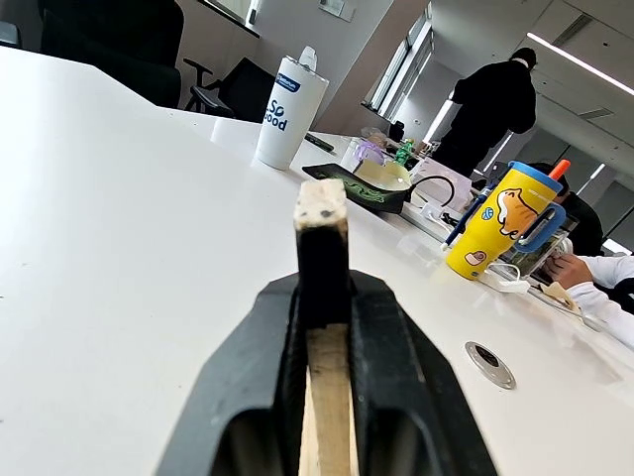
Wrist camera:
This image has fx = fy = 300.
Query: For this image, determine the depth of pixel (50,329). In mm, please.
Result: Approx. 144 millimeters
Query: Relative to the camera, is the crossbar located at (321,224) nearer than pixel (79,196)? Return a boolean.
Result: True
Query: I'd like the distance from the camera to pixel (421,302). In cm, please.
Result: Approx. 37.1 centimeters
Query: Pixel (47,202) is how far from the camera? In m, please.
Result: Approx. 0.209 meters
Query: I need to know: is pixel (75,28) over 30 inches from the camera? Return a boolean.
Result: True
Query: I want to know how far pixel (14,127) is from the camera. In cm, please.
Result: Approx. 26.1 centimeters
